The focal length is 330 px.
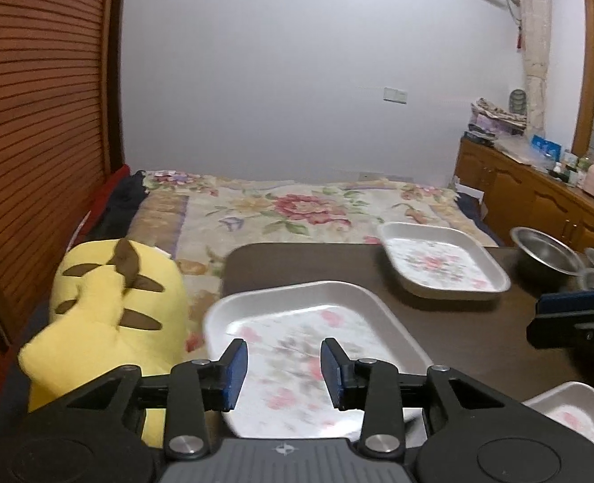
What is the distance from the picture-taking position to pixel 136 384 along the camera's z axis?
0.08m

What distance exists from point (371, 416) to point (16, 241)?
744mm

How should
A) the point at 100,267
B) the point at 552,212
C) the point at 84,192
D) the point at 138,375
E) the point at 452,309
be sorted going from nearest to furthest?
the point at 138,375 → the point at 452,309 → the point at 100,267 → the point at 84,192 → the point at 552,212

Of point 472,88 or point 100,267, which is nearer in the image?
point 100,267

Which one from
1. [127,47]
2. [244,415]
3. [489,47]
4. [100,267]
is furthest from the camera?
[489,47]

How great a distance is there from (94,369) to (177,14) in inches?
82.28

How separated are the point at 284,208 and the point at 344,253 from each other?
800 mm

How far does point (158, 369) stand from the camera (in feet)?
1.12

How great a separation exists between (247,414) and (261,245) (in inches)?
8.82

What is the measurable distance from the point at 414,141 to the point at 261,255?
2.13m

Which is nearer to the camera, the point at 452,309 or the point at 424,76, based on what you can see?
the point at 452,309

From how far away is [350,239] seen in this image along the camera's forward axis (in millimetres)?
1011

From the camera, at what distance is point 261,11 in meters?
1.66

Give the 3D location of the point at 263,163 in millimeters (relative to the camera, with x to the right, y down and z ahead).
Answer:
(-215, -514, 2133)

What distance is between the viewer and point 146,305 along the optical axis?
41.7cm

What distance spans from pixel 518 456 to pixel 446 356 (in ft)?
0.77

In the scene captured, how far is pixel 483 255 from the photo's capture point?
15.32 inches

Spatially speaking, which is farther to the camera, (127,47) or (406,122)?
(406,122)

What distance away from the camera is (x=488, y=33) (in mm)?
1793

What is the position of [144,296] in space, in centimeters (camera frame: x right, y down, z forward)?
(-21.2, 7.4, 42.1)

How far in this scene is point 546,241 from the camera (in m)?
0.42

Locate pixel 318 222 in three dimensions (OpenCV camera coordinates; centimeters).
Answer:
(7.1, -6.2, 109.3)

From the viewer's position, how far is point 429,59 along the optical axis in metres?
1.90
